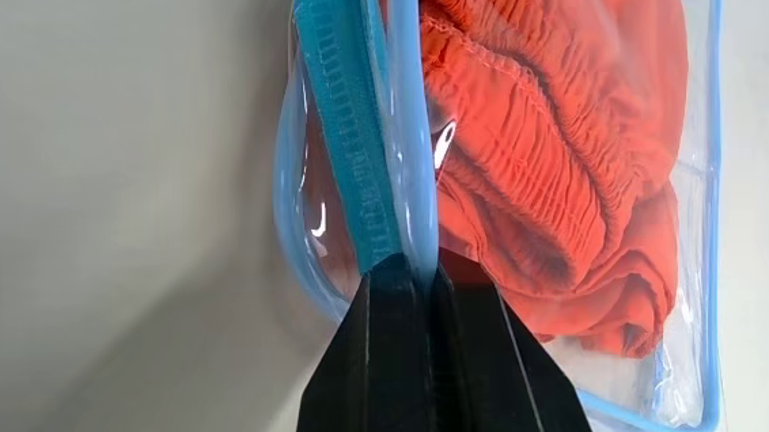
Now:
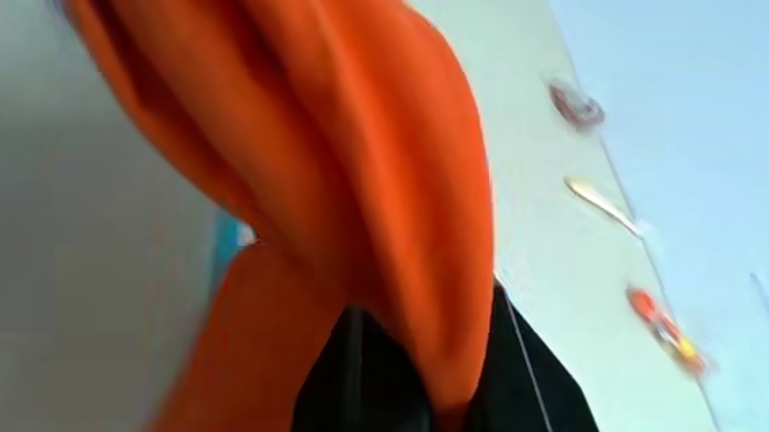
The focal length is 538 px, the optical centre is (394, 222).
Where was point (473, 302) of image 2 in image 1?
moved
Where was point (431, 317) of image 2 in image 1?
moved
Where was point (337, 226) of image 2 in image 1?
moved
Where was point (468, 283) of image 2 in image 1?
moved
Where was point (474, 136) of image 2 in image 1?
moved
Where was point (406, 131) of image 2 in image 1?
moved
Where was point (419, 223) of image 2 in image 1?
moved
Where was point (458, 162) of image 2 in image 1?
moved
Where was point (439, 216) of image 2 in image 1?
moved
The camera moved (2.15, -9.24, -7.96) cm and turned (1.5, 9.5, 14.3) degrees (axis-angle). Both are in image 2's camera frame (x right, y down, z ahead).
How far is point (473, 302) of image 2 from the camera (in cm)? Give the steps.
Match in image 1: it moved, so can't triangulate
Depth by eye ≈ 6.3 cm
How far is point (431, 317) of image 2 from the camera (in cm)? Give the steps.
Match in image 1: it moved, so can't triangulate
Depth by eye ≈ 6.3 cm
